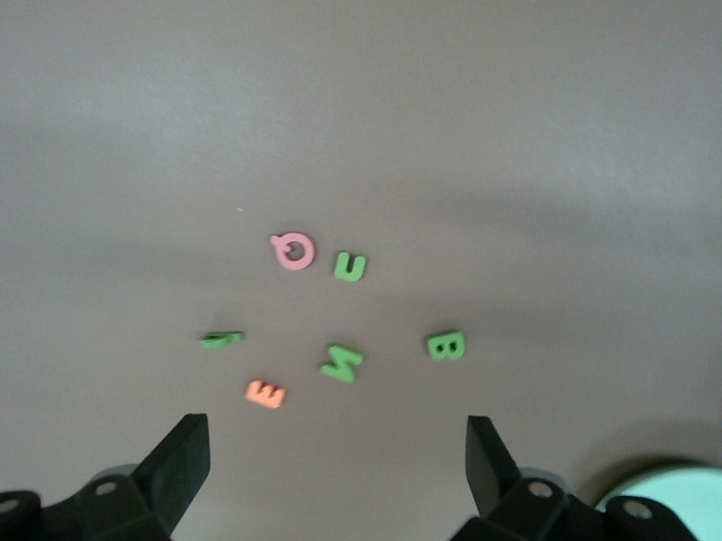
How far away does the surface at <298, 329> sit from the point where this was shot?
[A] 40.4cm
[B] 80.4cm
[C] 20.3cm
A
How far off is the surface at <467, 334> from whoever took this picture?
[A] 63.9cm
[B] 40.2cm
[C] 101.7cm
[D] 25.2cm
B
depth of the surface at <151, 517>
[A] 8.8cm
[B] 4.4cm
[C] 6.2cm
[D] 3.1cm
A
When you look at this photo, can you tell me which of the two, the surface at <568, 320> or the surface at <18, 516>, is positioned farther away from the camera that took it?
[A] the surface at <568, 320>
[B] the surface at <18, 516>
A
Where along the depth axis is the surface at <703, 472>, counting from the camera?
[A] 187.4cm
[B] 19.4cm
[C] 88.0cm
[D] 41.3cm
D
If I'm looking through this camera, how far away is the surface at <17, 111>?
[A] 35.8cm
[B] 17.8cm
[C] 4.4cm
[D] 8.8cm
A
